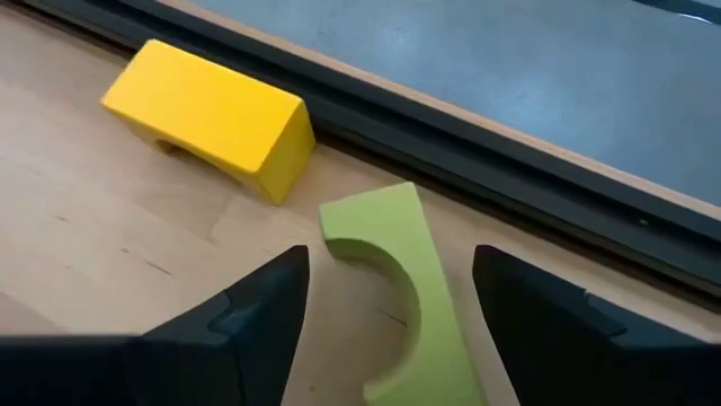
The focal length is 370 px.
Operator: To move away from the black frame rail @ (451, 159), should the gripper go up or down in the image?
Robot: Down
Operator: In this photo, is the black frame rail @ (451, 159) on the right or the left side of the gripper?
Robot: Right
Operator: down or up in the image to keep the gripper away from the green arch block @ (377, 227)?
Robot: Down
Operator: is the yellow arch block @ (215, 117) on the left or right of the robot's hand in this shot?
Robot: Left
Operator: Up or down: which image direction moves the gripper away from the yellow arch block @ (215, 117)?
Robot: Down
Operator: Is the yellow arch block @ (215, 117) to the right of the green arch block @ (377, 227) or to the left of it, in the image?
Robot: Left
